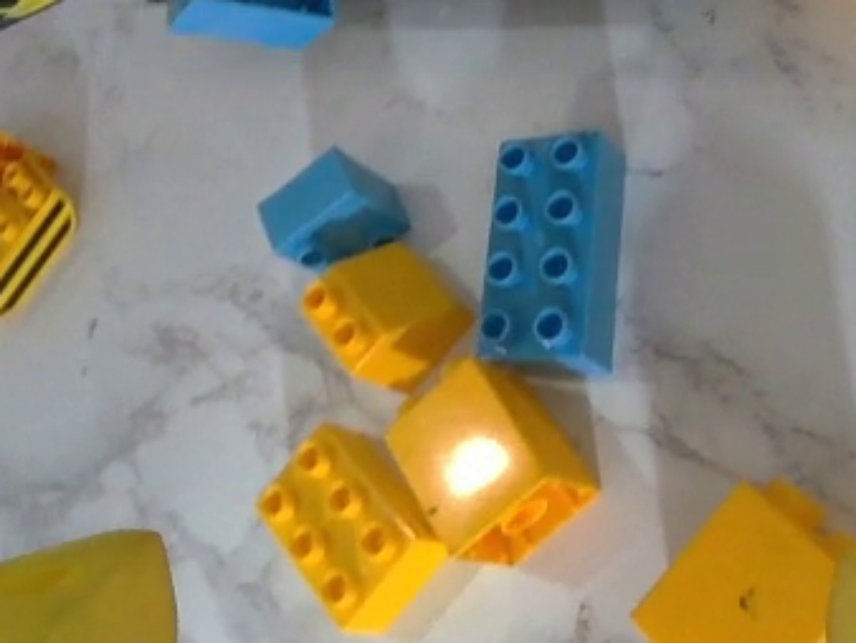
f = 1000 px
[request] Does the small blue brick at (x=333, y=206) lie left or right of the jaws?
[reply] Left for the small blue brick at (x=333, y=206).
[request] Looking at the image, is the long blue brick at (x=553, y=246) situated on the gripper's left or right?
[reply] Right, judging by the image.
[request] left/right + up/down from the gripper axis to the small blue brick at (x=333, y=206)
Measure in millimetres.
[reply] It's 50 mm to the left and 49 mm down in the gripper's frame.
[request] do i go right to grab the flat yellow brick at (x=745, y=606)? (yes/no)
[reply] Yes.
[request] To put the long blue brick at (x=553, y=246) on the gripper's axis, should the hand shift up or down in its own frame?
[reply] To aim directly at the long blue brick at (x=553, y=246), the end effector must shift, in its own frame, down.
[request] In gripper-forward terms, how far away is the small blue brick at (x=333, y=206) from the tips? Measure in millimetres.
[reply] Approx. 193 mm.
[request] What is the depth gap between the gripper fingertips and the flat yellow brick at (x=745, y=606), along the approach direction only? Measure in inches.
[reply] 3.1 in or so.
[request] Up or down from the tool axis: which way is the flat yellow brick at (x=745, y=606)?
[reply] Go down.
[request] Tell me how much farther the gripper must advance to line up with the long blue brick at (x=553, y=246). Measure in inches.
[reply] 6.5 in more.
